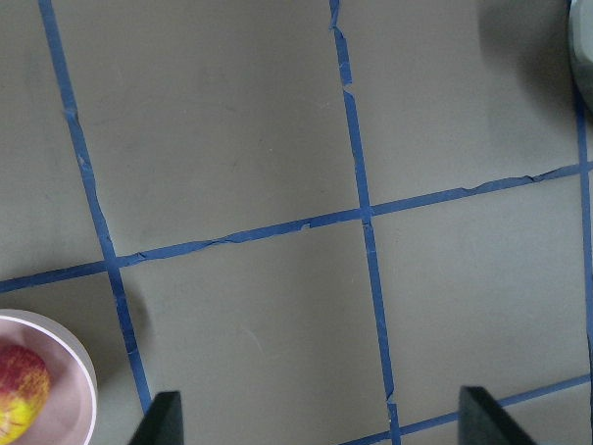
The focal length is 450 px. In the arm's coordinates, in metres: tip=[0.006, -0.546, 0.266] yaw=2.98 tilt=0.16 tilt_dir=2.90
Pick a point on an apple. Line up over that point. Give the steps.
Apple: pixel (8, 374)
Going straight down, the gripper lands at: (251, 269)
Offset right in the image ≈ -0.191 m
Offset up in the image ≈ -0.064 m
Image right, in the arm's axes = (cos(yaw), sin(yaw)) = (cos(2.98), sin(2.98)) = (-0.987, 0.161)
Image up, in the arm's axes = (-sin(yaw), cos(yaw)) = (-0.161, -0.987)
Move = offset right · image right + offset up · image up = -0.191 · (-0.987, 0.161) + (-0.064) · (-0.161, -0.987) = (0.199, 0.032) m
Target = tip + move = (0.006, -0.546) + (0.199, 0.032) = (0.205, -0.514) m
Length of the move = √(0.199² + 0.032²) = 0.202 m
Lined up to begin with (within 0.02 m)? 0.202 ≥ 0.02, so no
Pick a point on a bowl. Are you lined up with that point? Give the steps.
Bowl: pixel (56, 441)
Going straight down, the gripper lands at: (251, 269)
Offset right in the image ≈ -0.177 m
Offset up in the image ≈ -0.146 m
Image right, in the arm's axes = (cos(yaw), sin(yaw)) = (cos(2.98), sin(2.98)) = (-0.987, 0.161)
Image up, in the arm's axes = (-sin(yaw), cos(yaw)) = (-0.161, -0.987)
Move = offset right · image right + offset up · image up = -0.177 · (-0.987, 0.161) + (-0.146) · (-0.161, -0.987) = (0.198, 0.116) m
Target = tip + move = (0.006, -0.546) + (0.198, 0.116) = (0.204, -0.430) m
Length of the move = √(0.198² + 0.116²) = 0.229 m
Lined up (within 0.02 m)? 0.229 ≥ 0.02, so no
